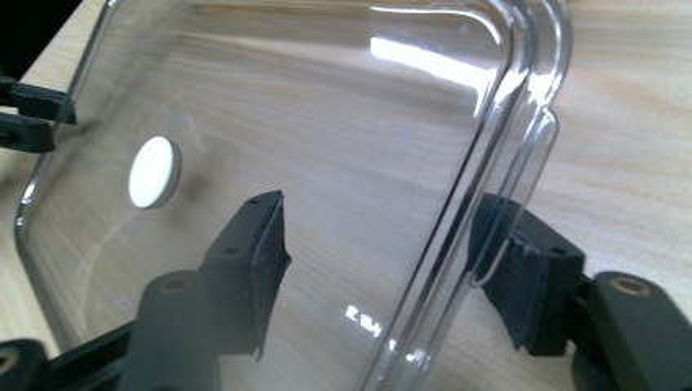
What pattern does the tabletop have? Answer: Wood grain
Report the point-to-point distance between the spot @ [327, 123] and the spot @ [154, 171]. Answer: 88mm.
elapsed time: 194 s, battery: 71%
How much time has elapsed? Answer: The elapsed time is 194 s.
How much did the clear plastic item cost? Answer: I can't tell its price from the photo.
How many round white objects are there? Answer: Just one
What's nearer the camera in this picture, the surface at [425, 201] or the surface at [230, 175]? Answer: The surface at [425, 201].
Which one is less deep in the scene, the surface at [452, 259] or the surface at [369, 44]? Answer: The surface at [452, 259].
